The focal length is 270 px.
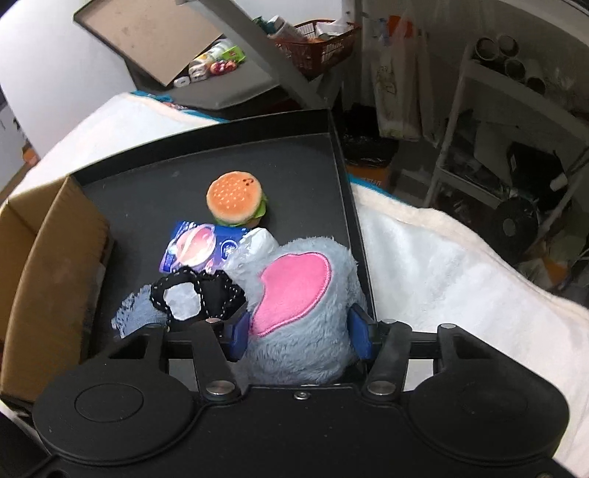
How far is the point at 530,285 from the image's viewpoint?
0.176 m

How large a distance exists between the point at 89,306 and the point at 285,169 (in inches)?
9.30

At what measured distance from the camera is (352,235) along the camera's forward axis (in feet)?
0.690

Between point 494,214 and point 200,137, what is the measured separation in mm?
536

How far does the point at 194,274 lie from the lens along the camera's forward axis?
193 mm

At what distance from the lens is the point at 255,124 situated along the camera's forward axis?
29.2cm

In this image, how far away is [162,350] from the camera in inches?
2.88

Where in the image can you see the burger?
(236,199)

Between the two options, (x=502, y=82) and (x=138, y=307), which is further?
(x=502, y=82)

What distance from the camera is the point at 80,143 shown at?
1.477ft

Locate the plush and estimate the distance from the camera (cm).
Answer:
(298, 313), 11.5 cm

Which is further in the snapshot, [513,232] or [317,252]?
[513,232]

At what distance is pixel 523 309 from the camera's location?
0.163 meters

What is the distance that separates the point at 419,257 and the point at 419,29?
44.5 centimetres

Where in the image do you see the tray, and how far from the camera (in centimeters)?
[295, 154], 28.9 centimeters

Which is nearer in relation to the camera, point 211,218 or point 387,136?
point 211,218

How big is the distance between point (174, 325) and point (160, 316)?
0.019 m

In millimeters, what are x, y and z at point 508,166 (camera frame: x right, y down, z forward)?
(465, -173, 469)

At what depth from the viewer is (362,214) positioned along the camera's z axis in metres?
0.229

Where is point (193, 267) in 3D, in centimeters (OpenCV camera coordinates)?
(-8.5, 1.9, 20.1)
